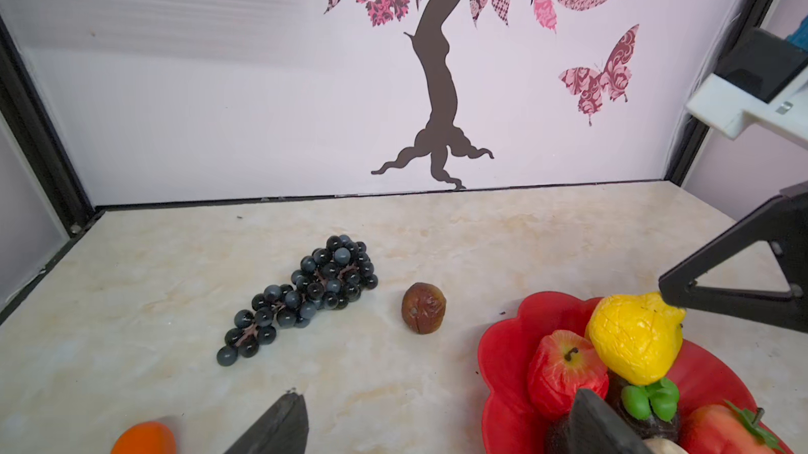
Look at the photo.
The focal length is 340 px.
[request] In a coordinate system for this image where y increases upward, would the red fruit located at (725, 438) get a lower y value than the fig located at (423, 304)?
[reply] yes
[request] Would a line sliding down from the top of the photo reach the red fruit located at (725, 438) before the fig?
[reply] no
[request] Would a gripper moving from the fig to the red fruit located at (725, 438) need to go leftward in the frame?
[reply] no
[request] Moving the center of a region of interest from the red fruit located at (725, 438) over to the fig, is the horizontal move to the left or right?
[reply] left
